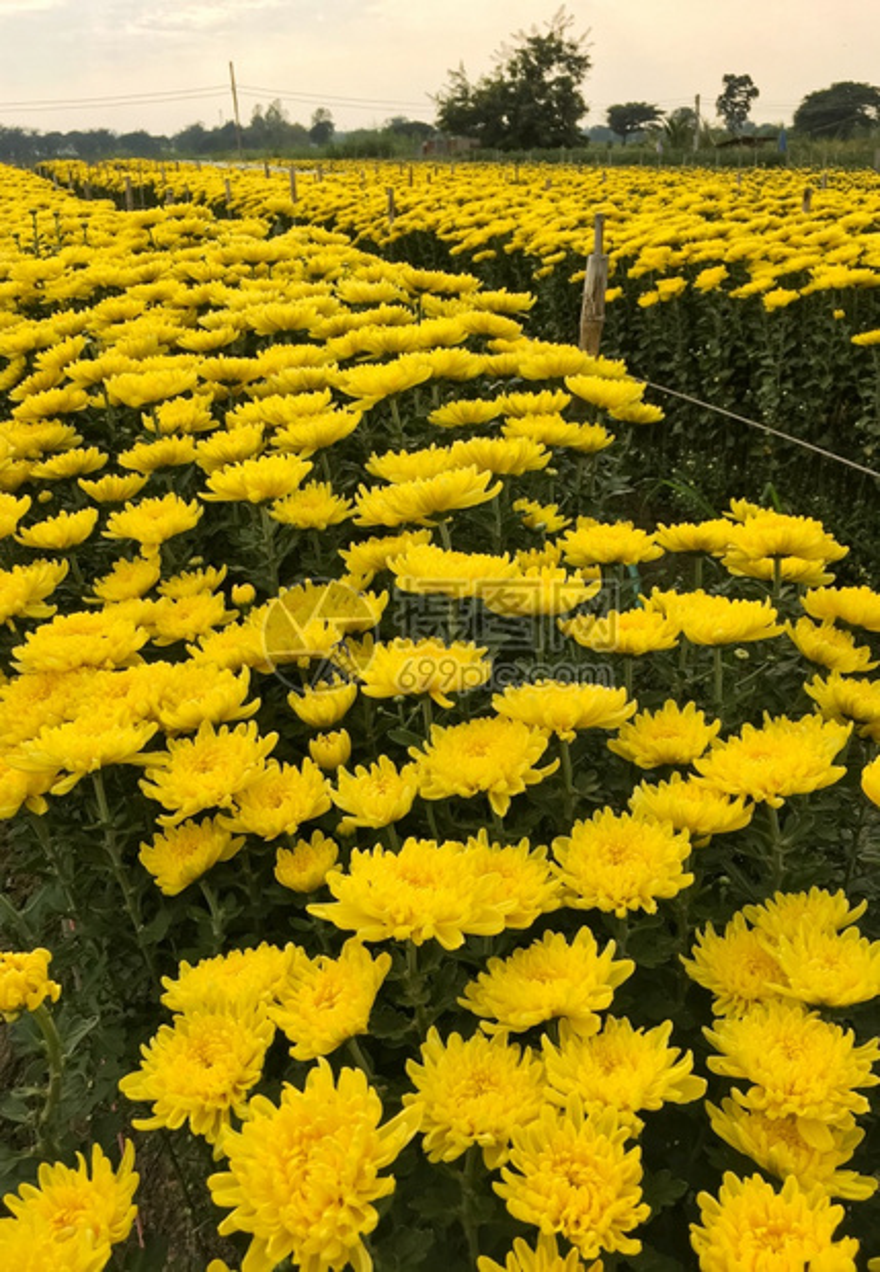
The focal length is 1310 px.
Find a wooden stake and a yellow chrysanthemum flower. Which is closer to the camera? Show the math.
Wooden stake: at (593, 292), depth ≈ 219.7 cm
Yellow chrysanthemum flower: at (413, 895), depth ≈ 62.2 cm
Depths: 62.2 < 219.7
Closer to the camera: yellow chrysanthemum flower
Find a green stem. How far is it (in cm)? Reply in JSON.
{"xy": [122, 872], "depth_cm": 78.5}
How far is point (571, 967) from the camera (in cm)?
62.4
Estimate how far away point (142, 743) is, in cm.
73.5
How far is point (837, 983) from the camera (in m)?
0.611
